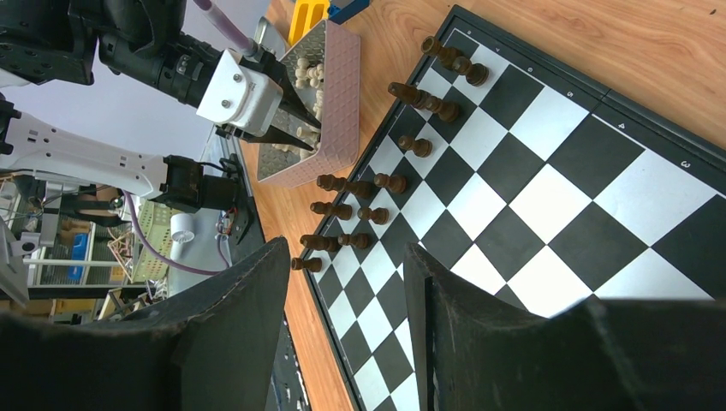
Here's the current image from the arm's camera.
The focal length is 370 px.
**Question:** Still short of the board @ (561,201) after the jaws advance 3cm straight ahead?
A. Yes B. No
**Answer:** A.

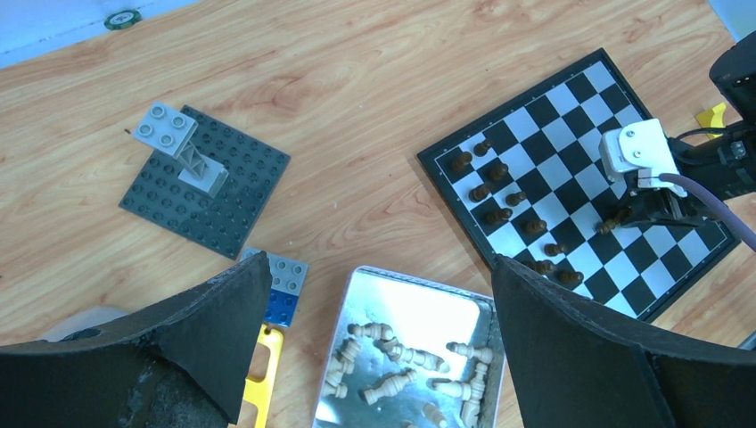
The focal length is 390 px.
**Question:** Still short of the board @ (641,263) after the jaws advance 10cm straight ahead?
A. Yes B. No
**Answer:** A.

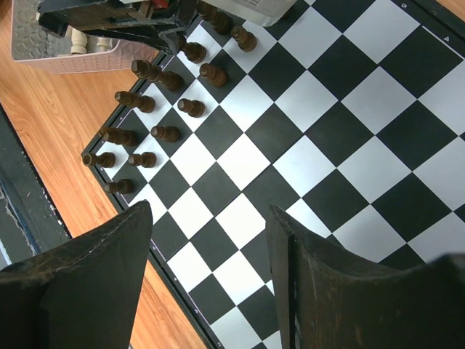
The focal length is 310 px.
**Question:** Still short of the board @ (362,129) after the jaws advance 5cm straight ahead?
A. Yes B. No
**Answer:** A.

